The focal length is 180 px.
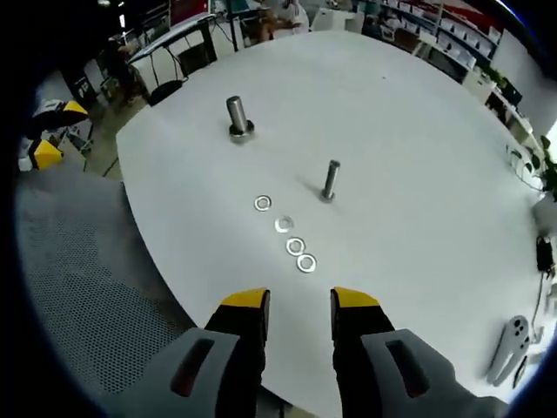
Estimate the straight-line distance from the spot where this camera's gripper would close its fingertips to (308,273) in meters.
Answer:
0.044

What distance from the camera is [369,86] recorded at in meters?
0.311

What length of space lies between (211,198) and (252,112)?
6.46 inches

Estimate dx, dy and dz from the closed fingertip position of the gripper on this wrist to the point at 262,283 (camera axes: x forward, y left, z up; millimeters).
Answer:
(40, 40, -17)

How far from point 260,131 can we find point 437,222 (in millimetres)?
276

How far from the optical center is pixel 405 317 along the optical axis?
14.4 centimetres

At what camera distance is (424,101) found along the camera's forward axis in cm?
30.4

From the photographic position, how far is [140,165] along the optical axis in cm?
24.2

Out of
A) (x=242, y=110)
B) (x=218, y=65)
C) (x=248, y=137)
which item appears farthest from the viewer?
(x=218, y=65)

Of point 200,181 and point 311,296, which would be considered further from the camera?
point 200,181

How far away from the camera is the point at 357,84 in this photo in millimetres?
313

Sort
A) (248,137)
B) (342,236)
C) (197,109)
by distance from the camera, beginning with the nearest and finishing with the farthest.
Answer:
1. (342,236)
2. (248,137)
3. (197,109)

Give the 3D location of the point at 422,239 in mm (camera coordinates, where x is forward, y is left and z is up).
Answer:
(178, -155, -37)

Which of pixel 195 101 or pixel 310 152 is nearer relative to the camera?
pixel 310 152

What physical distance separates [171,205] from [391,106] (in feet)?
1.341

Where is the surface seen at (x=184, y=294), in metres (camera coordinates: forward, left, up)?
(0.161, 0.119, -0.094)

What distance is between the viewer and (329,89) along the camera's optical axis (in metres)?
0.299

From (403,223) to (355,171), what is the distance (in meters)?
0.086

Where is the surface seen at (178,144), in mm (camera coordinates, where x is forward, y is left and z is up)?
(253, 191, 109)

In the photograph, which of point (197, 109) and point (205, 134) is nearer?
point (205, 134)

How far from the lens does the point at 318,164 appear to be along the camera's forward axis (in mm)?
222

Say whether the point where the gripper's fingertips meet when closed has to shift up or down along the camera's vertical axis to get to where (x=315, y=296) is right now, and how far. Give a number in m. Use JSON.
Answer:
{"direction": "down", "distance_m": 0.028}

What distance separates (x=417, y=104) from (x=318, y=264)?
40.2cm

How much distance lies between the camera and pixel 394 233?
0.183m

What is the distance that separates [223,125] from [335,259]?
0.842 feet

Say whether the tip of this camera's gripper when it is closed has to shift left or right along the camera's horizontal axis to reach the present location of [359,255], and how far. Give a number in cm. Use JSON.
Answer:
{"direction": "right", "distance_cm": 5.7}

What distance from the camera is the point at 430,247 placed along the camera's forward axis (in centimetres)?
17.3
